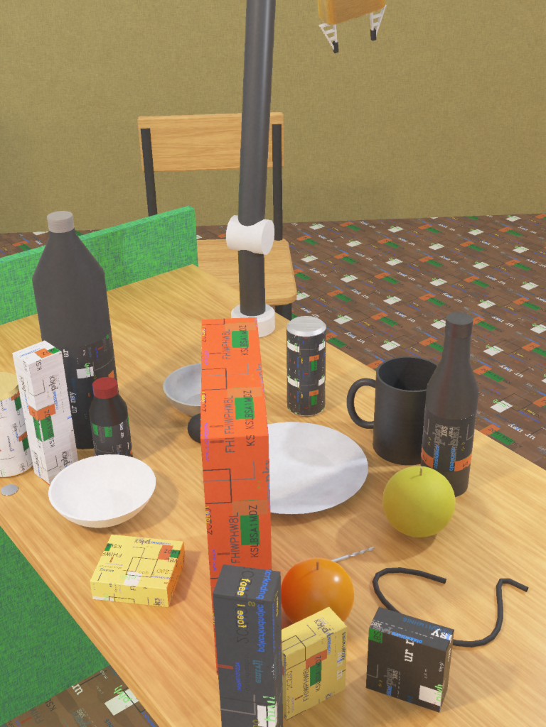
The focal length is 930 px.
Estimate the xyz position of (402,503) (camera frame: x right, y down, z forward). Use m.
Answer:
(0.143, 0.155, 1.031)

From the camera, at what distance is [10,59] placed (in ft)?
12.399

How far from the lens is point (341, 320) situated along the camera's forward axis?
3390 millimetres

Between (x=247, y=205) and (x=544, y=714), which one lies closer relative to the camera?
(x=544, y=714)

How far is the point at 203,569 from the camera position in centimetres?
102.9

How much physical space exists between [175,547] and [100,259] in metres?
0.720

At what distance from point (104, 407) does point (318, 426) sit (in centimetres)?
28.6

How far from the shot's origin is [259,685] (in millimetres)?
771

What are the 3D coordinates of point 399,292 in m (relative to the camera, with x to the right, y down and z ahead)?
(0.486, -0.275, 3.582)

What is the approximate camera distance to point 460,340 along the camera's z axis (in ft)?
3.393

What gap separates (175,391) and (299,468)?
0.238 meters

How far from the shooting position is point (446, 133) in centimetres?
403.6

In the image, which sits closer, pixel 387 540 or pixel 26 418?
pixel 387 540

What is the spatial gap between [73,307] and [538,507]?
608mm

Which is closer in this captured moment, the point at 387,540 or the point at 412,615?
the point at 412,615

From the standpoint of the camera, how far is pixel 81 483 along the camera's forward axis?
44.92 inches

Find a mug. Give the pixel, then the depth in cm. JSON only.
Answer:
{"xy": [397, 407], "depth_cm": 114.7}

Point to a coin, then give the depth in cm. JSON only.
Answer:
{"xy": [9, 490], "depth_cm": 115.2}

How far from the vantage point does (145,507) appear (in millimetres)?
1122
